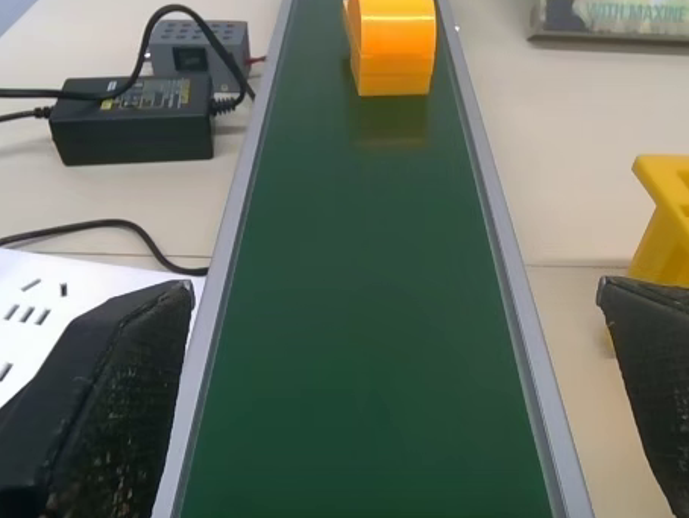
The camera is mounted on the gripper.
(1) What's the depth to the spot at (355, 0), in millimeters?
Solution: 262 mm
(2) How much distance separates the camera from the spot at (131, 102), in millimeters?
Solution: 343 mm
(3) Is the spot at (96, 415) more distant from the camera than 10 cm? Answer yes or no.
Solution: no
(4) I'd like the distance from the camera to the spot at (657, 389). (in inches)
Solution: 3.3 in
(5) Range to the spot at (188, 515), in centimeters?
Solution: 12.9 cm
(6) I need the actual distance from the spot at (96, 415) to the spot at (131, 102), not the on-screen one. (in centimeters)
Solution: 31.2 cm
